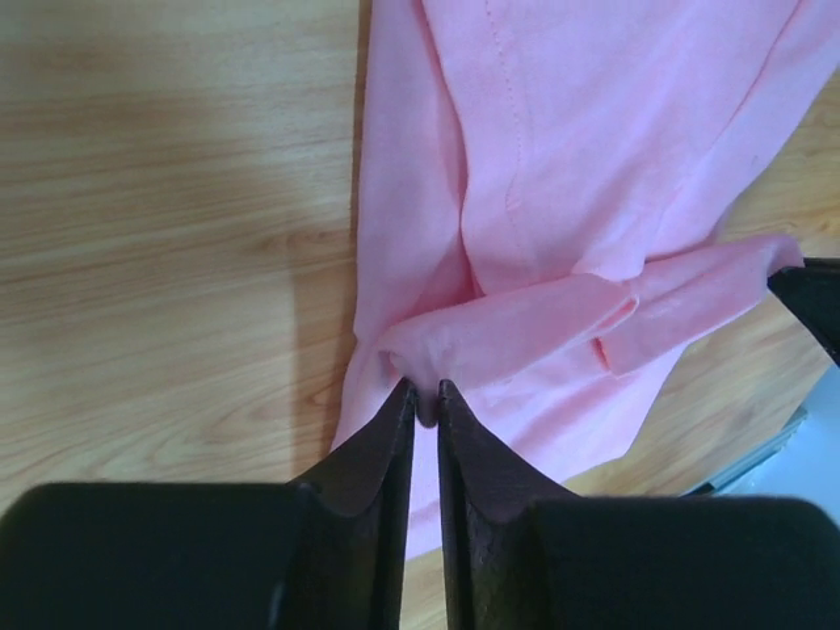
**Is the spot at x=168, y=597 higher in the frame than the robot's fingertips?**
no

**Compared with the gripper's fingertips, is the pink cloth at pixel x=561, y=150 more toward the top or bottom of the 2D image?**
top

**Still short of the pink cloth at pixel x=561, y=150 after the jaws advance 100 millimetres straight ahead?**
no

